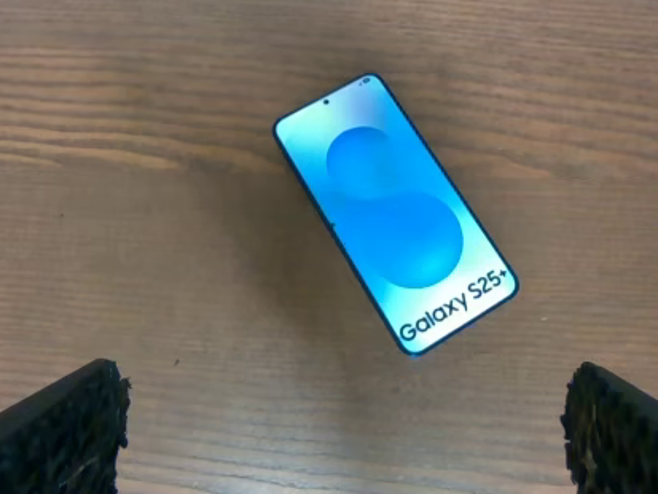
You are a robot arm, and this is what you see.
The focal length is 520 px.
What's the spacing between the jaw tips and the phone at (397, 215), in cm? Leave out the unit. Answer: 20.4
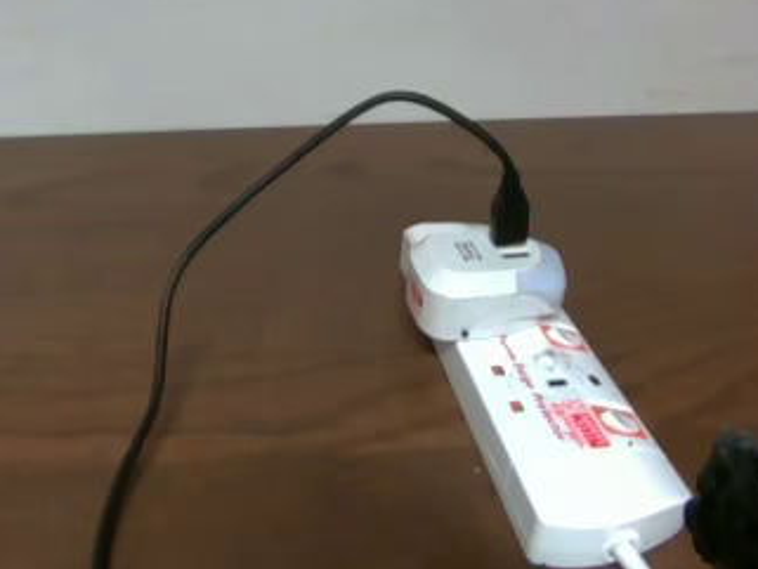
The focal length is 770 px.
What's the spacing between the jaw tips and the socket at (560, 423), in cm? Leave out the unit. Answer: 23.7
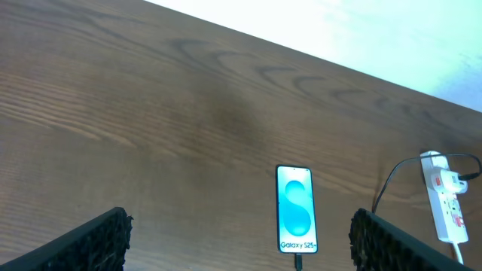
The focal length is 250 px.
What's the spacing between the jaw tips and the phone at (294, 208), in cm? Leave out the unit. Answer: 39.1
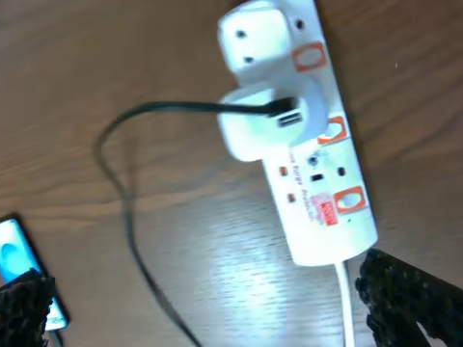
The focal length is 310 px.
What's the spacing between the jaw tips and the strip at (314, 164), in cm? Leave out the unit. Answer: 17.2
